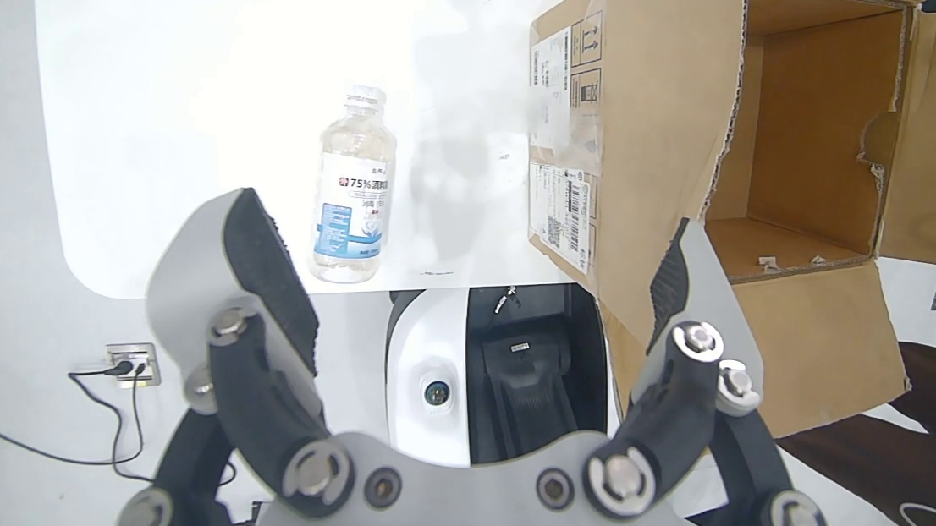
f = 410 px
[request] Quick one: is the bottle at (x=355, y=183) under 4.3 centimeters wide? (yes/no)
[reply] no
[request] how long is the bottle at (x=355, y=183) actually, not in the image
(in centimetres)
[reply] 18.0 centimeters
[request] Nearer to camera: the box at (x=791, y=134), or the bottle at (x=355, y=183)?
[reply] the bottle
